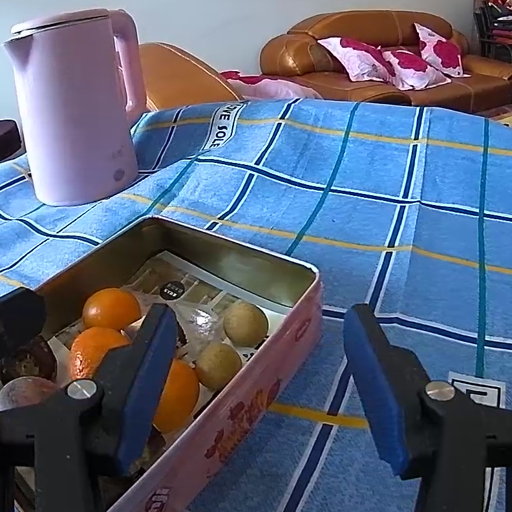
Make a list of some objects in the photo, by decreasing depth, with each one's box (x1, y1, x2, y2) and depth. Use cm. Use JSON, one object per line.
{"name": "pink floral pillow", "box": [421, 39, 467, 78], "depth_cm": 259.1}
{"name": "pink floral pillow", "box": [383, 50, 451, 91], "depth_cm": 224.4}
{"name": "pink floral pillow", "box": [319, 37, 393, 83], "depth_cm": 214.0}
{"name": "pink floral pillow", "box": [220, 70, 321, 100], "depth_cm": 146.8}
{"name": "brown leather sofa", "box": [139, 42, 242, 111], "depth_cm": 117.4}
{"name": "pink electric kettle", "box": [5, 8, 145, 206], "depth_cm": 37.2}
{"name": "orange fruit", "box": [81, 288, 142, 330], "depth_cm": 23.0}
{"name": "brown round kiwi", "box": [223, 301, 268, 347], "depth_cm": 22.3}
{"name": "orange fruit", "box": [69, 327, 130, 379], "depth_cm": 18.4}
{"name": "orange fruit", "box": [153, 359, 200, 433], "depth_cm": 17.8}

